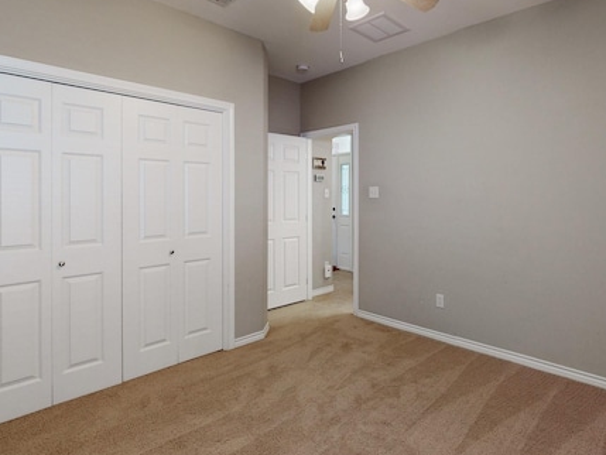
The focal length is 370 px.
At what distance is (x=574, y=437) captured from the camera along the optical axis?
193 centimetres

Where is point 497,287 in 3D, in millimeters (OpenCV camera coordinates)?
(1622, 490, 2923)

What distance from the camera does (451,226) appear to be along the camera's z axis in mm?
3217

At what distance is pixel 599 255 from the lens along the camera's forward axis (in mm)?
2369

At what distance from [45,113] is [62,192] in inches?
19.5

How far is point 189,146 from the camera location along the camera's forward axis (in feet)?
10.1

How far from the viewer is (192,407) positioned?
2.45 m

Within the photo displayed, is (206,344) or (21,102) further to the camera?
(206,344)

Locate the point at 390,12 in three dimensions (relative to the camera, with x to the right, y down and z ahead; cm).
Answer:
(69, -167, 275)

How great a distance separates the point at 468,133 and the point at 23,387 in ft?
11.9

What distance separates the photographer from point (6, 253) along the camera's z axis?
2388 mm

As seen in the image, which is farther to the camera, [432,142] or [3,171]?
[432,142]

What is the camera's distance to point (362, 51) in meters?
3.55

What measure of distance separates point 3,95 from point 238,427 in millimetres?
2356

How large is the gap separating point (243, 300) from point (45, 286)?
4.75 ft

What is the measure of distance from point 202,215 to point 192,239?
0.70 ft

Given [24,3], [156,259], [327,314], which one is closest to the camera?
[24,3]

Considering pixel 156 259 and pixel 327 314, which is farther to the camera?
pixel 327 314

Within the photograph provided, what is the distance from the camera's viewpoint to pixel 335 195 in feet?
22.9

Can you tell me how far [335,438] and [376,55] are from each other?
337 centimetres

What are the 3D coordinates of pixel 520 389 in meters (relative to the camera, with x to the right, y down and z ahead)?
(1.50, 1.10, 2.44)

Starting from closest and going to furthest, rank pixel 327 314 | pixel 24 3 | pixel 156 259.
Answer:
pixel 24 3 < pixel 156 259 < pixel 327 314

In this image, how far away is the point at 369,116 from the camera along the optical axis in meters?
3.83
